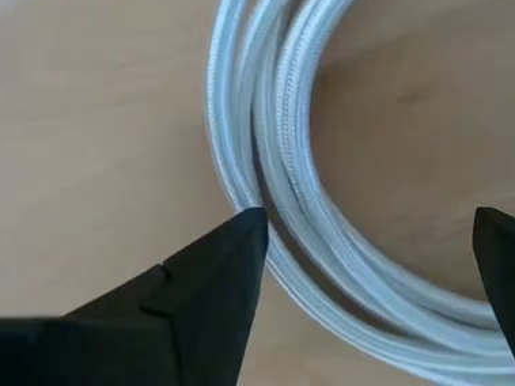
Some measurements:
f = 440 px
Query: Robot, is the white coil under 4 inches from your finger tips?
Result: Yep.
